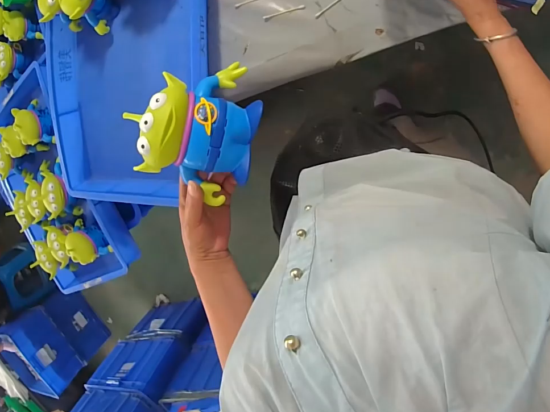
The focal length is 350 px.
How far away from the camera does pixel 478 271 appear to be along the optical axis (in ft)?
0.538

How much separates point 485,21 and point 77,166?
31.06 inches

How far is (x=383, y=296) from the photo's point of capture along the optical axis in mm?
182

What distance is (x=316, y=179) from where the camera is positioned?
404 mm

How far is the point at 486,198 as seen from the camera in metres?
0.288

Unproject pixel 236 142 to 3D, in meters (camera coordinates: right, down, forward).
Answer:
(-0.042, -0.067, 0.372)

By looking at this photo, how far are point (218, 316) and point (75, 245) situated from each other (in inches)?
20.15

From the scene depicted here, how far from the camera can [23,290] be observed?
1975 millimetres

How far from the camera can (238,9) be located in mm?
519

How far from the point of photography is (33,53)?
74.5 centimetres

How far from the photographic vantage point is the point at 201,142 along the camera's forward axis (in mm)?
358

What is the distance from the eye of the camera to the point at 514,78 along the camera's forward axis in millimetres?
288

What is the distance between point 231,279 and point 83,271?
0.743 m

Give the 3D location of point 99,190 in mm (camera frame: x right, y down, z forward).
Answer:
(-369, -22, 665)

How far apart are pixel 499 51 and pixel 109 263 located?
936mm

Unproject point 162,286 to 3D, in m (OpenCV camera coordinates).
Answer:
(-0.666, 0.477, 1.947)
